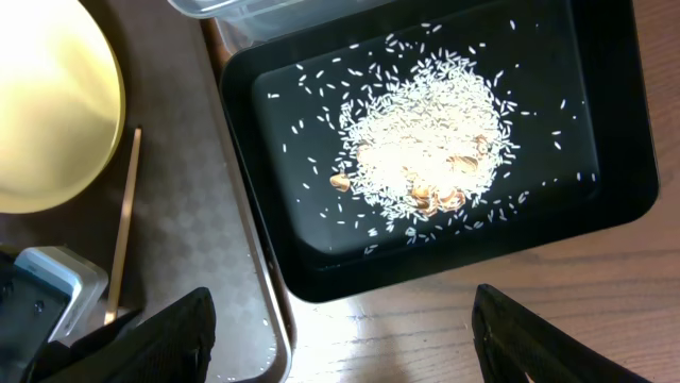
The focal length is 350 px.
distance from camera to the surface at x=267, y=67? Report lengths in cm. Answer in a sentence. -> Along the camera's viewing axis, the surface at x=267, y=67 is 26.2 centimetres out.
distance from camera to the surface at x=571, y=128? Report lengths in cm. Answer in a sentence. -> Along the camera's viewing axis, the surface at x=571, y=128 is 26.8 centimetres out.
distance from camera to the surface at x=675, y=154? Report lengths in cm. Answer in a sentence. -> Along the camera's viewing axis, the surface at x=675, y=154 is 27.1 centimetres out.
distance from camera to the surface at x=669, y=157? Report lengths in cm. Answer in a sentence. -> Along the camera's viewing axis, the surface at x=669, y=157 is 27.1 centimetres out.
distance from camera to the surface at x=262, y=135? Report lengths in cm. Answer in a sentence. -> Along the camera's viewing axis, the surface at x=262, y=135 is 27.5 centimetres out.
distance from camera to the surface at x=268, y=28? Report lengths in cm. Answer in a sentence. -> Along the camera's viewing axis, the surface at x=268, y=28 is 25.3 centimetres out.
What is the distance between the surface at x=669, y=157 and the surface at x=496, y=183, measured point to point? Report lengths in cm. Answer in a sentence. -> The vector from the surface at x=669, y=157 to the surface at x=496, y=183 has a length of 13.8 centimetres.
What's the distance to the surface at x=496, y=183 from the camera position? Report lengths in cm. Answer in a sentence. -> Along the camera's viewing axis, the surface at x=496, y=183 is 27.6 centimetres out.
